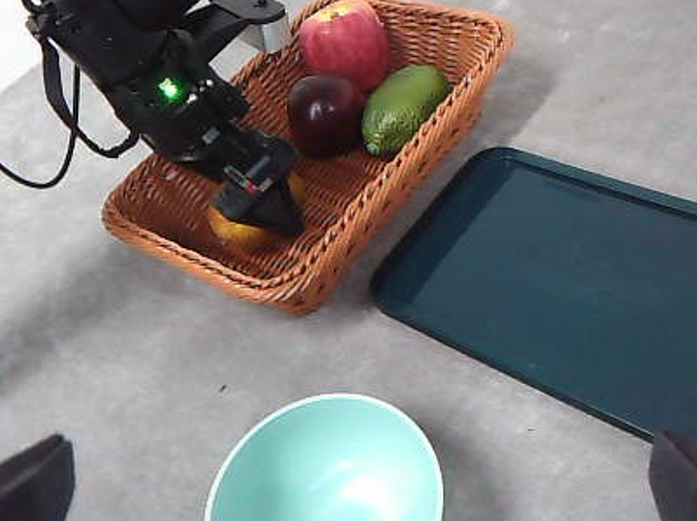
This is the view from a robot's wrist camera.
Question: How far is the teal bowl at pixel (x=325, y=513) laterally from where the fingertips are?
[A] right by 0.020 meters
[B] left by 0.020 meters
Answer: [B]

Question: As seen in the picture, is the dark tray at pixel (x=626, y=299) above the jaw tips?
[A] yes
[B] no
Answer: [A]

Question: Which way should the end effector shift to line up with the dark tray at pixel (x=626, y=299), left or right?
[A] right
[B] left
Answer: [A]

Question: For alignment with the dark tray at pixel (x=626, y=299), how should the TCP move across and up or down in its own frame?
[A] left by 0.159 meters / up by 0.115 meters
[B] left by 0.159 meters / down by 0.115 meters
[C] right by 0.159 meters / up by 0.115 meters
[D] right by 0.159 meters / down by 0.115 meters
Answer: [D]

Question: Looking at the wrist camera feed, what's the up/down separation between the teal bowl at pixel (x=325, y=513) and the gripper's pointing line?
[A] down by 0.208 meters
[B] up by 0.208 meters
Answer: [A]

